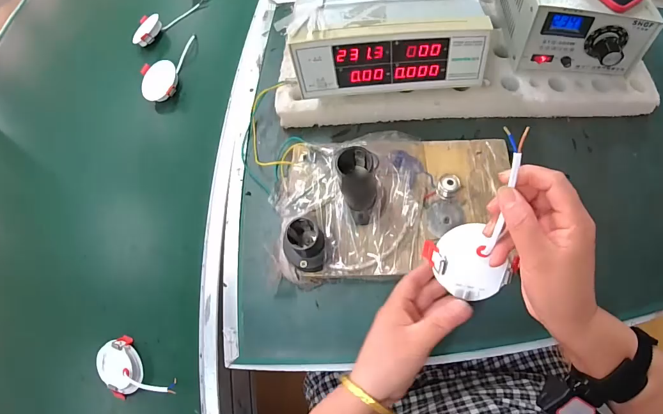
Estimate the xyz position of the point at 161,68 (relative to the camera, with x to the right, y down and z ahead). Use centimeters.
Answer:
(-31.2, -22.6, 61.6)

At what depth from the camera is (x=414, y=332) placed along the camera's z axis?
0.32m

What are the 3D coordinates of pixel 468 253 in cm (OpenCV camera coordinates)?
(11.8, 4.2, 32.8)

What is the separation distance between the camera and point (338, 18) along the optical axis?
1.255 ft

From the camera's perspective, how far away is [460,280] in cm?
33.0

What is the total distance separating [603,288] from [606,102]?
26.2 cm

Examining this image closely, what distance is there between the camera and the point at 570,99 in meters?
0.44

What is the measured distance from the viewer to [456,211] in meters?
0.43

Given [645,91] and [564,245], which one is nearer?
[564,245]

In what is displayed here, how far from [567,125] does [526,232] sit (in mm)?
312

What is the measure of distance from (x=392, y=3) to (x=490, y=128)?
211mm

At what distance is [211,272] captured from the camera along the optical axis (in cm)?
48.6

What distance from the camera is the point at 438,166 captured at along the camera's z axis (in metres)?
0.45

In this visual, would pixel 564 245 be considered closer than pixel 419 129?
Yes

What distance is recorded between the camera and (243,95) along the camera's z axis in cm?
56.8

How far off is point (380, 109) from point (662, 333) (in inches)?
48.78

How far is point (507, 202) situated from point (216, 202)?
38.1 cm

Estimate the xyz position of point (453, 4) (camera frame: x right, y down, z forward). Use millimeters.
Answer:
(123, -220, 369)

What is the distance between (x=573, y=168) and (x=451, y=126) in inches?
6.81

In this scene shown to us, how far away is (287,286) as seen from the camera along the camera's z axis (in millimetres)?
448
